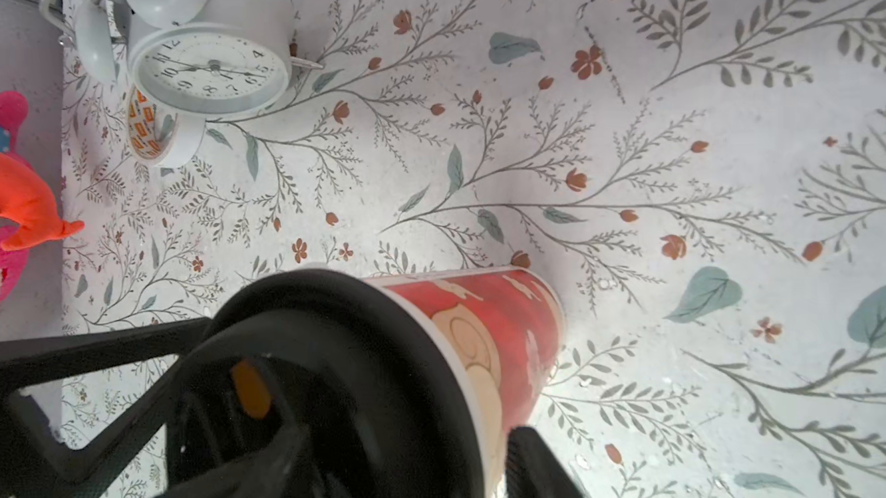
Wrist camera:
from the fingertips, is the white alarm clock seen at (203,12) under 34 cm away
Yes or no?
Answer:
Yes.
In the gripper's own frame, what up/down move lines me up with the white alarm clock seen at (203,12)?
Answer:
6.3 cm up.
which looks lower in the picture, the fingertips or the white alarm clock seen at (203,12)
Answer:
The fingertips.
